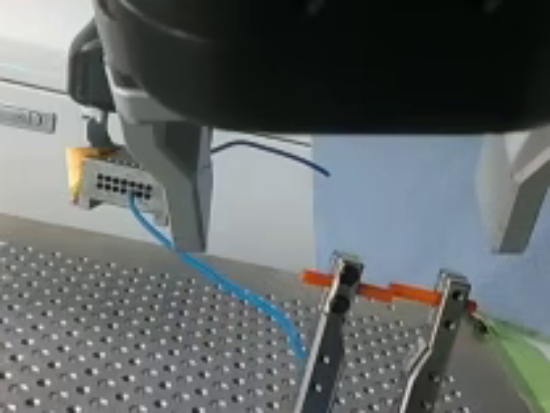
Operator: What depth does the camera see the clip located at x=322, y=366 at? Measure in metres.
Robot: 0.175
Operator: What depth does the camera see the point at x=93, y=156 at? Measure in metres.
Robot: 0.375
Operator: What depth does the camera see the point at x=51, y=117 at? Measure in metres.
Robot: 1.111
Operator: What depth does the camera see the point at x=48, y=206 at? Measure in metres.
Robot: 1.147
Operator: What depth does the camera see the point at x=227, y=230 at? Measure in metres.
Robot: 1.176
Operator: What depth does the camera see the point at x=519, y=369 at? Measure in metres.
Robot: 0.579
